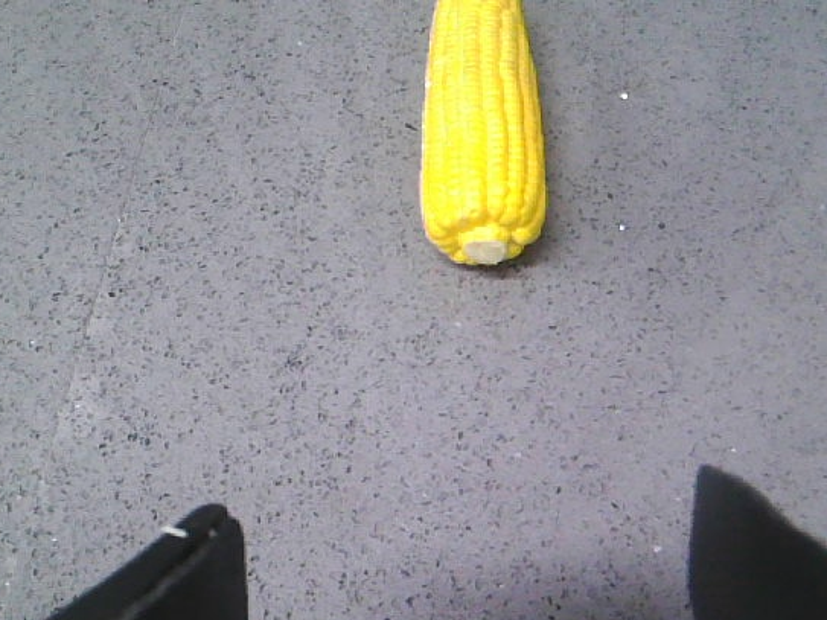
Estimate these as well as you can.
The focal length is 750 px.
Distance from the claw tips to the corn at x=482, y=182 is estimated at 19.9 centimeters.
